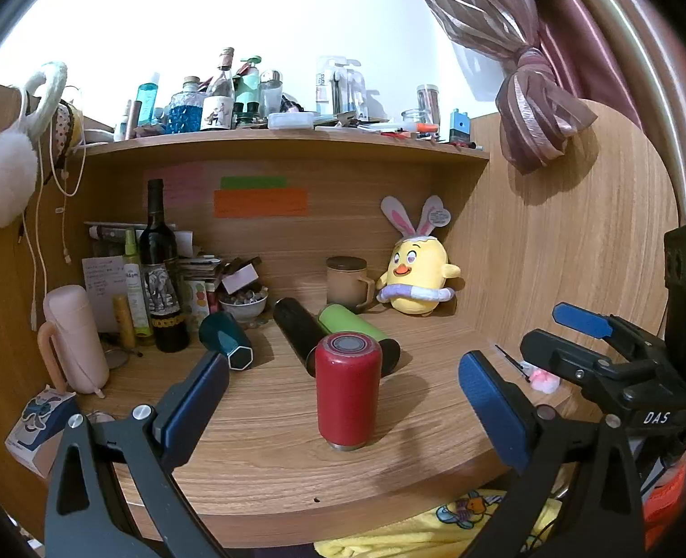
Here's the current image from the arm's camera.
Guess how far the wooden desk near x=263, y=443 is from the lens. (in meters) about 0.263 metres
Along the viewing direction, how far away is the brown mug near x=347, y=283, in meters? about 0.590 metres
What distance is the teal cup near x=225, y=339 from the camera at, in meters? about 0.385 metres
